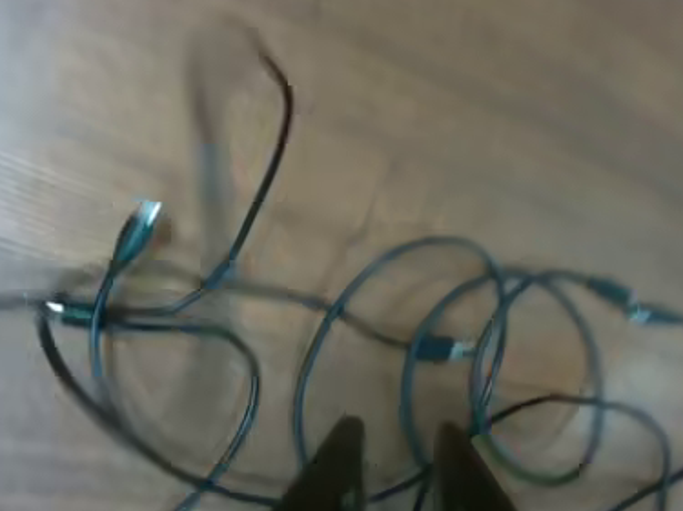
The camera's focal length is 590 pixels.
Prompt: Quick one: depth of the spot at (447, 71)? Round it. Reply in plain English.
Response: Seen from the camera, the spot at (447, 71) lies at a depth of 32 cm.

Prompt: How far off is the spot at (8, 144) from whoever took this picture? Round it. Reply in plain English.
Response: In camera coordinates, the spot at (8, 144) has a depth of 25 cm.

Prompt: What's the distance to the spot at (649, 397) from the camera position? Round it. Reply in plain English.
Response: Relative to the camera, the spot at (649, 397) sits at a depth of 36 cm.

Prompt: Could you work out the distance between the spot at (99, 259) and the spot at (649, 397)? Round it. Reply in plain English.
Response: The distance from the spot at (99, 259) to the spot at (649, 397) is 33 cm.

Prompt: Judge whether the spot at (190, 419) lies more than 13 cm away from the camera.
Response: yes

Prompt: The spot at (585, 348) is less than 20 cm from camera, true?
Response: no

